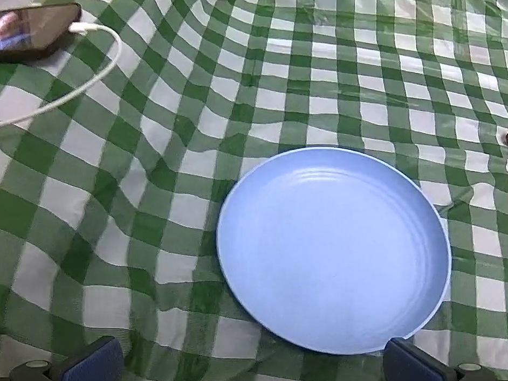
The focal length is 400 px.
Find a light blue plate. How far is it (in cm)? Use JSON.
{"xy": [331, 247], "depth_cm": 34.5}
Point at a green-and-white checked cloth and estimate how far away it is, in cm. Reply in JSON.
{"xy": [400, 23], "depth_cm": 51.1}
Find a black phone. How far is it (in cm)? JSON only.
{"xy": [17, 35], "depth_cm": 25.0}
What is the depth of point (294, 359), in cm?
29.7
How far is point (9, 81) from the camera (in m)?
0.24
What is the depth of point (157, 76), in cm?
37.2
